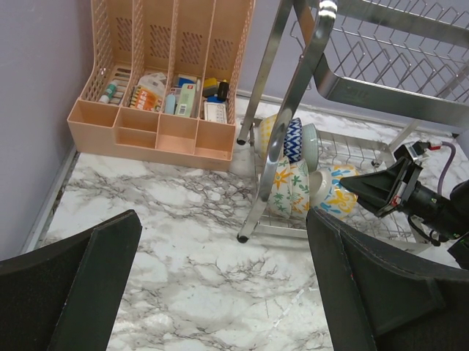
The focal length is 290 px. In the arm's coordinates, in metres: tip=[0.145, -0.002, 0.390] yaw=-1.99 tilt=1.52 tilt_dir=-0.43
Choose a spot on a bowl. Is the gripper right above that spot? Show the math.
Bowl: at (330, 197)
Going straight down, the gripper lands at: (180, 335)
Error right in the image ≈ 0.227 m
Error up in the image ≈ 0.202 m
Image right, in the arm's axes = (cos(yaw), sin(yaw)) = (cos(-1.99), sin(-1.99)) = (-0.407, -0.913)
Image up, in the arm's axes = (-sin(yaw), cos(yaw)) = (0.913, -0.407)
Move = error right × image right + error up × image up = 0.227 × (-0.407, -0.913) + 0.202 × (0.913, -0.407) = (0.092, -0.289) m
Target = tip + move = (0.145, -0.002) + (0.092, -0.289) = (0.237, -0.291) m
Distance to move = √(0.092² + (-0.289)²) = 0.303 m
Lined up (within 0.02 m)? 0.303 ≥ 0.02, so no
